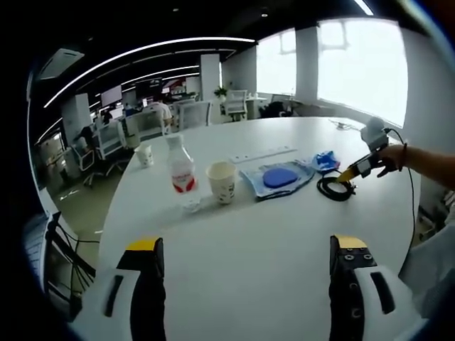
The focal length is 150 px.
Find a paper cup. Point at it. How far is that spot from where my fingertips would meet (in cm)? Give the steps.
Where the fingertips would meet: at (239, 233), depth ≈ 12.4 cm
Paper cup: at (220, 173), depth ≈ 35.0 cm
Forward = object depth − fingertip depth = 35.0 − 12.4 = 22.6 cm
Right of the fingertips ≈ -4.8 cm
Down from the fingertips ≈ -5.4 cm
Distance = √(forward² + right² + down²) = √(22.6² + (-4.8)² + (-5.4)²) = 23.7 cm
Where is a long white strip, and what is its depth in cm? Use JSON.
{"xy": [195, 74], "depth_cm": 494.8}
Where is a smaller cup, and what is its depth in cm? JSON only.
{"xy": [143, 150], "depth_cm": 49.0}
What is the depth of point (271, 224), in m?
0.294
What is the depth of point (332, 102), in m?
2.062
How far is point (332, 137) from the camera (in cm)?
78.7
